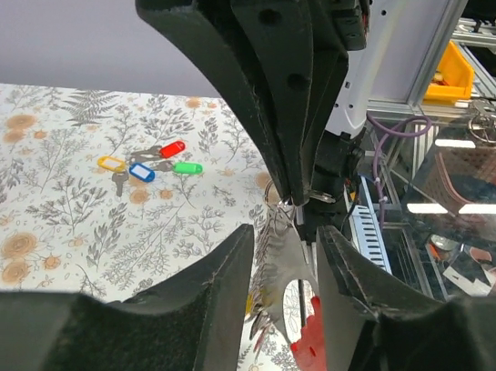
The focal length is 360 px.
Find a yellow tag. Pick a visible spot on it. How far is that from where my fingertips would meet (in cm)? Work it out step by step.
Where the fingertips would meet: at (282, 232), depth ≈ 14.9 cm
Yellow tag: at (108, 163), depth ≈ 57.8 cm
Ahead = object depth - fingertip depth = 57.8 - 14.9 = 42.9 cm
Right of the fingertips ≈ -29.7 cm
Down from the fingertips ≈ -6.0 cm
Straight-line distance = sqrt(ahead^2 + right^2 + down^2) = sqrt(42.9^2 + (-29.7)^2 + (-6.0)^2) = 52.5 cm
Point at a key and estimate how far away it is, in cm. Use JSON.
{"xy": [118, 178], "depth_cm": 56.0}
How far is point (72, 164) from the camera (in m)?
0.569
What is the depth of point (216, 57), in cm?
11.7
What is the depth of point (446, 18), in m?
0.686
